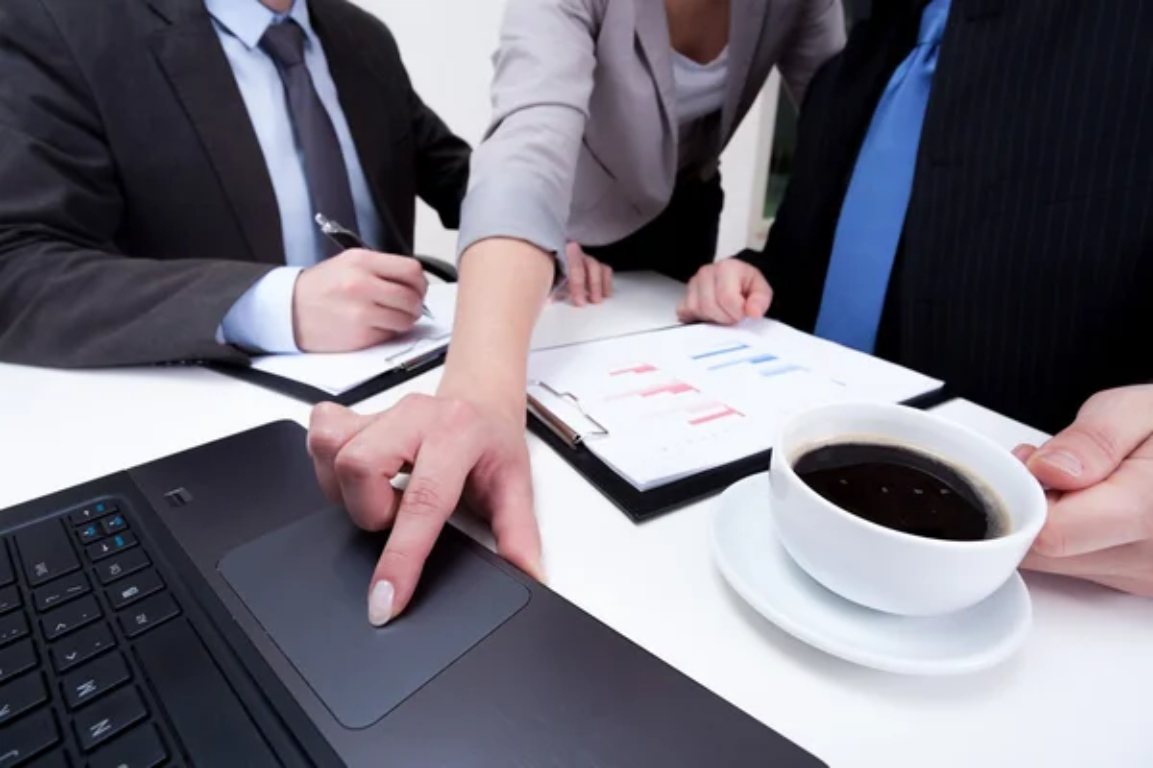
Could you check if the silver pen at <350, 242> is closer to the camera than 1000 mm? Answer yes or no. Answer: yes
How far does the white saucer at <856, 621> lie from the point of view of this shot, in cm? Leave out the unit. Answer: 31.3
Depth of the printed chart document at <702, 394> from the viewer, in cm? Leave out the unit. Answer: 49.2
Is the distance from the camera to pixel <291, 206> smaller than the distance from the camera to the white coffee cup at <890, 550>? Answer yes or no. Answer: no
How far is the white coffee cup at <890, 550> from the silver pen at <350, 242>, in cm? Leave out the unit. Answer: 53.2
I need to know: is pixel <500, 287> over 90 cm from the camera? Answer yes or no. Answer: no
